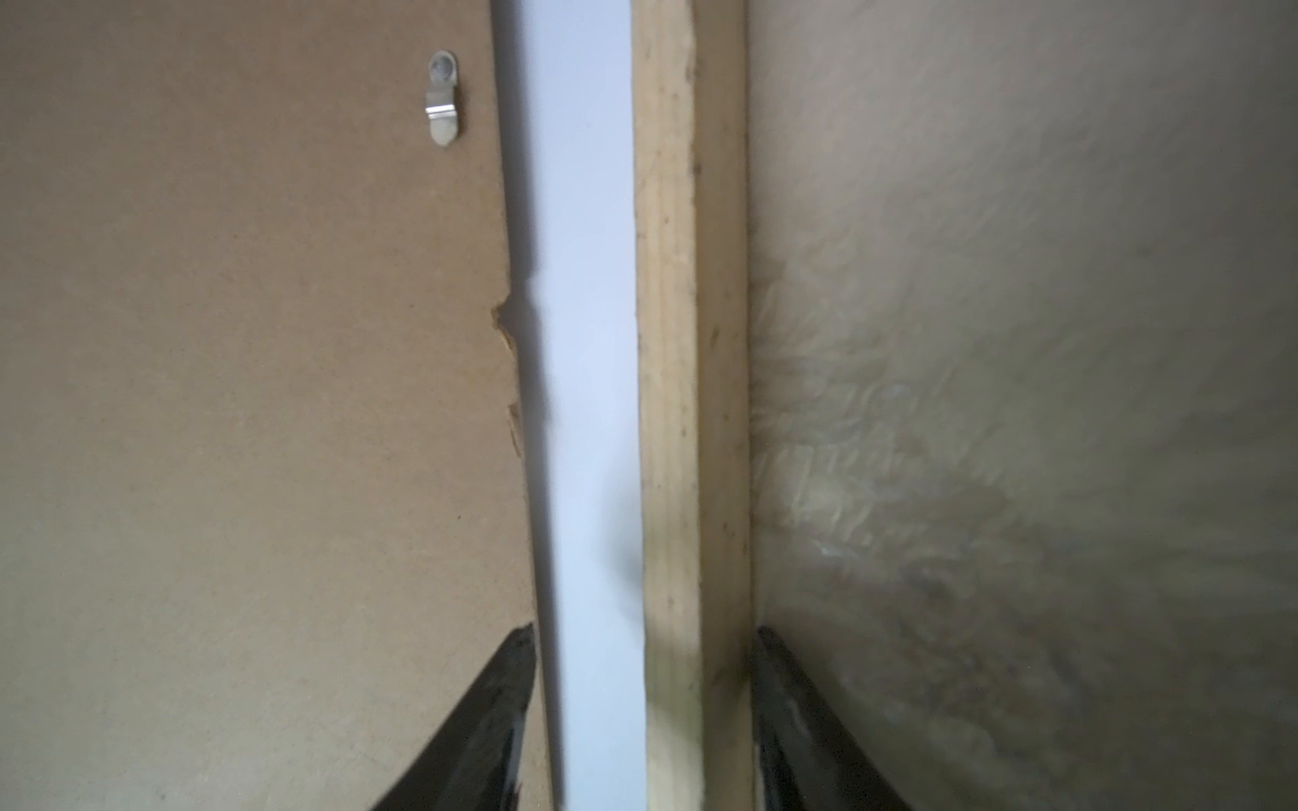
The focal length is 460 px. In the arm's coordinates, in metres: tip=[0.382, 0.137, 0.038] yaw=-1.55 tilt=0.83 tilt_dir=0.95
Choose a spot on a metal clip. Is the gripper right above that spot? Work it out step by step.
Metal clip: pixel (443, 71)
Going straight down, the gripper lands at: (688, 627)
Error right in the picture ≈ -0.060 m
Error up in the picture ≈ 0.133 m
Picture right, in the arm's axes = (cos(yaw), sin(yaw)) = (cos(-1.55), sin(-1.55)) = (0.021, -1.000)
Picture up, in the arm's axes = (-sin(yaw), cos(yaw)) = (1.000, 0.021)
Move = error right × picture right + error up × picture up = -0.060 × (0.021, -1.000) + 0.133 × (1.000, 0.021) = (0.132, 0.063) m
Goal = tip + move = (0.382, 0.137) + (0.132, 0.063) = (0.514, 0.200) m
Distance to move = √(0.132² + 0.063²) = 0.146 m
Lined up (within 0.02 m)? 0.146 ≥ 0.02, so no
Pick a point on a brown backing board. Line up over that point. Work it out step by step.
Brown backing board: pixel (268, 559)
Going straight down, the gripper lands at: (688, 627)
Error right in the picture ≈ -0.136 m
Error up in the picture ≈ -0.001 m
Picture right, in the arm's axes = (cos(yaw), sin(yaw)) = (cos(-1.55), sin(-1.55)) = (0.021, -1.000)
Picture up, in the arm's axes = (-sin(yaw), cos(yaw)) = (1.000, 0.021)
Move = error right × picture right + error up × picture up = -0.136 × (0.021, -1.000) + (-0.001) × (1.000, 0.021) = (-0.004, 0.136) m
Goal = tip + move = (0.382, 0.137) + (-0.004, 0.136) = (0.378, 0.273) m
Distance to move = √((-0.004)² + 0.136²) = 0.136 m
Lined up to begin with (within 0.02 m)? 0.136 ≥ 0.02, so no
